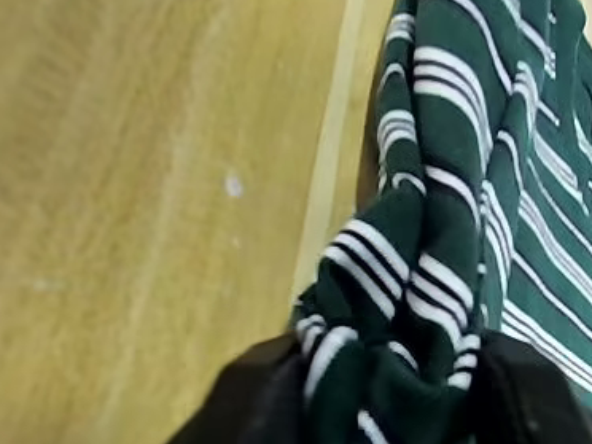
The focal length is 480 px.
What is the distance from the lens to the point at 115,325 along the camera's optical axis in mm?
98

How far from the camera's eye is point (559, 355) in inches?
6.54

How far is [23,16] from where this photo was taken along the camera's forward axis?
108 millimetres

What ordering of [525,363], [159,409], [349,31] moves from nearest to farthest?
[525,363] < [159,409] < [349,31]

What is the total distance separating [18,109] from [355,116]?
0.269 feet

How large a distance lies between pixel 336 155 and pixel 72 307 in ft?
0.251

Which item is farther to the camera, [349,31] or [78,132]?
[349,31]

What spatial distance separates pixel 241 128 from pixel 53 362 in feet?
0.217

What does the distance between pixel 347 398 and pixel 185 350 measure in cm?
4.1

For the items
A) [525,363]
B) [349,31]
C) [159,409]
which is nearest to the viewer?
[525,363]

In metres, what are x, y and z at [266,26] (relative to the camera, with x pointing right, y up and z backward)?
(-0.007, 0.050, -0.137)

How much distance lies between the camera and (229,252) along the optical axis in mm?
112

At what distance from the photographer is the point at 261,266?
11.5 centimetres

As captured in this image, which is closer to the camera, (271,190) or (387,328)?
(387,328)

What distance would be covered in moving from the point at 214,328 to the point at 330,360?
38mm

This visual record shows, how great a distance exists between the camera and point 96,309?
0.321 feet

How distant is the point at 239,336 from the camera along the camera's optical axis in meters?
0.107

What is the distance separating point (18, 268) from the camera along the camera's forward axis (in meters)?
0.096

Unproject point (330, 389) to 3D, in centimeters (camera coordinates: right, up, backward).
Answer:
(0.5, -2.7, -7.5)

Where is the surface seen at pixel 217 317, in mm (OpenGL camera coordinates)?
(-17, -21, -106)

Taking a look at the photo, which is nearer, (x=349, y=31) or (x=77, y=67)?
(x=77, y=67)

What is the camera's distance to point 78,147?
10.5 centimetres

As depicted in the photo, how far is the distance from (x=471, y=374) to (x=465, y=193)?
2.01 inches
